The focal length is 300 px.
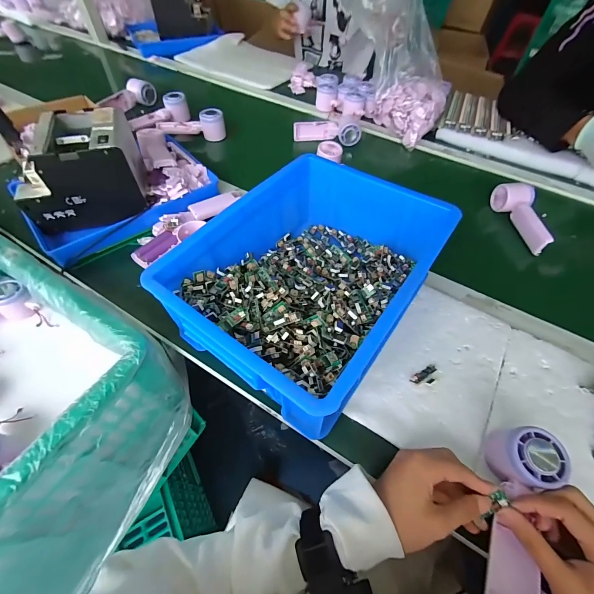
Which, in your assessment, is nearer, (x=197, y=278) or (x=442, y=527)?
(x=442, y=527)

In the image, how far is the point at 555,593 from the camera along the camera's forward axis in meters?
0.259

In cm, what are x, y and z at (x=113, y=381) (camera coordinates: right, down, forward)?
(-20.3, 9.3, 33.0)

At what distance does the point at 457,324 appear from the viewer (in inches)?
17.40

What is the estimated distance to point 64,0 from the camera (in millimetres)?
1126

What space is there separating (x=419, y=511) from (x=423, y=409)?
0.398 feet

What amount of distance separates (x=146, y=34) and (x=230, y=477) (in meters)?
1.579

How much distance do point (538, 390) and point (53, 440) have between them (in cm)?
56.6

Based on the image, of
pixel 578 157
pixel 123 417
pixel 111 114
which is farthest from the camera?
pixel 578 157

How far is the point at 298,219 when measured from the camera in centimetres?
54.9

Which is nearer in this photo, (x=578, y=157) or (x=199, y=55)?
(x=578, y=157)

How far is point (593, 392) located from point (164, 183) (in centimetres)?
73.1

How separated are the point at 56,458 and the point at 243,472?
786mm

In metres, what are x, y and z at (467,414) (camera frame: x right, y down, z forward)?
(0.214, 0.147, 0.373)

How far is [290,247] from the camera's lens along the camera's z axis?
0.510 meters

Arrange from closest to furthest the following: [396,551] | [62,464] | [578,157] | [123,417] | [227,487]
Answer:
[396,551] → [62,464] → [123,417] → [578,157] → [227,487]

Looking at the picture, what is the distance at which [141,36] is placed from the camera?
1.073 metres

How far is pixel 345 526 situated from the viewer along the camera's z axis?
0.858 feet

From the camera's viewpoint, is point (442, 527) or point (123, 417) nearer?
point (442, 527)

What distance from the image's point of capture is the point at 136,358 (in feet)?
1.128

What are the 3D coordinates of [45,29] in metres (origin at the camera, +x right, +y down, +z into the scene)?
(-0.998, -1.062, 1.183)

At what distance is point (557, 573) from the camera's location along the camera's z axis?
25.9 cm

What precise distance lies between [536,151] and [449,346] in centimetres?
61.4
